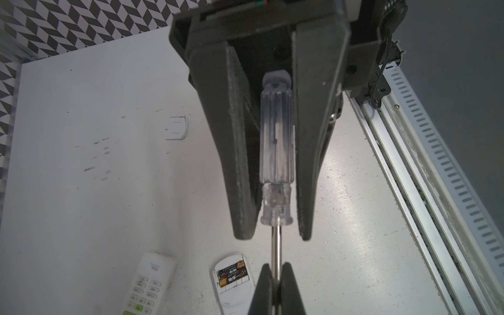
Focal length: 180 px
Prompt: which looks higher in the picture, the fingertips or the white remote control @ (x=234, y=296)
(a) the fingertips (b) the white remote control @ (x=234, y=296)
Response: (a)

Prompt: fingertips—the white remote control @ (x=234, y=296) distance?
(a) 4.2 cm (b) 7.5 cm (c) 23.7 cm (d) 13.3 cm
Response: (c)

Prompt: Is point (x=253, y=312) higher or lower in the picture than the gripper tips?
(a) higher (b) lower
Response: (b)

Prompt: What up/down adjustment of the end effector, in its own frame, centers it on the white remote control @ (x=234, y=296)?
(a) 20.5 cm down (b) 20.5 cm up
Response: (a)

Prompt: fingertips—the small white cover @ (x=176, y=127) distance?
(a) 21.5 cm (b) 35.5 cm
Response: (b)

